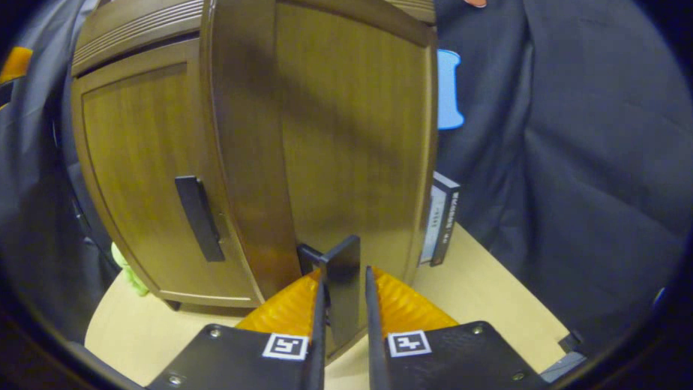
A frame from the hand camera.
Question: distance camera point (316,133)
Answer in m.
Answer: 0.114 metres

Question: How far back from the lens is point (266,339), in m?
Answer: 0.067 metres

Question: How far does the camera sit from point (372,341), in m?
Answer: 0.073 metres

